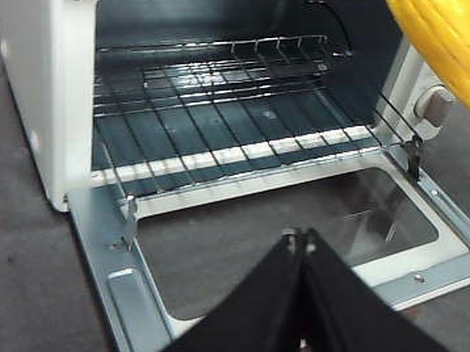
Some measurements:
Question: Robot, how far are your fingertips from the corn located at <469, 49>?
Answer: 192 millimetres

